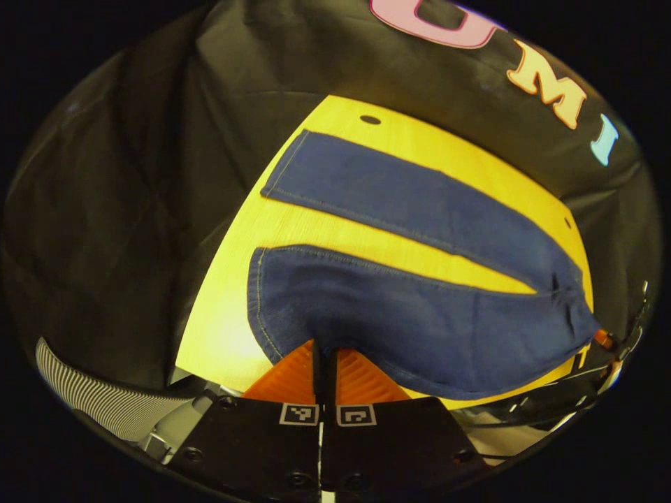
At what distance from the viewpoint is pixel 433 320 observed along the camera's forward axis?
0.235m

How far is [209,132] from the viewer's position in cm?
53.8

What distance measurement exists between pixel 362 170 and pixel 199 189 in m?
0.591

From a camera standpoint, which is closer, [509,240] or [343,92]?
[509,240]

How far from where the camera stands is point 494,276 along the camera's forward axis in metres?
0.289

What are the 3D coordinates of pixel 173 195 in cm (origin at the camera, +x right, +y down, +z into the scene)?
(-48.5, -19.7, 52.6)

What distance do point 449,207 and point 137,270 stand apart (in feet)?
2.477

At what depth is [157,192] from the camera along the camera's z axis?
0.448 m

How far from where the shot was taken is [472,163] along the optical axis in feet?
1.548

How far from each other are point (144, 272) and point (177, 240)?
7.26 inches

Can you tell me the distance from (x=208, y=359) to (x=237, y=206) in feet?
2.687

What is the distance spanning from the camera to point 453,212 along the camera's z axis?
0.345 m

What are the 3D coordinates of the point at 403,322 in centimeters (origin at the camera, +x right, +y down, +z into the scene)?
(7.6, 8.9, 22.9)

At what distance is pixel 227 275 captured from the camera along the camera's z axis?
218 millimetres

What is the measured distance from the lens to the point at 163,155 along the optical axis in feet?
1.358

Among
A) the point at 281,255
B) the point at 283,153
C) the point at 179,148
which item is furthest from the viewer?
the point at 179,148

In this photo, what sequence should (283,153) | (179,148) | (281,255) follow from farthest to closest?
(179,148), (283,153), (281,255)

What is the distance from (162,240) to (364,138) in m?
0.640

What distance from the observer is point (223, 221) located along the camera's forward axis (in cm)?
82.1

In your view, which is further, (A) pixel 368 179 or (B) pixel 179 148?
(B) pixel 179 148

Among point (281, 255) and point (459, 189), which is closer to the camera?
point (281, 255)

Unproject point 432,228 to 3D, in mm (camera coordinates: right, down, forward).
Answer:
(145, -40, 311)

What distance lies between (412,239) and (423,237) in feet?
0.061
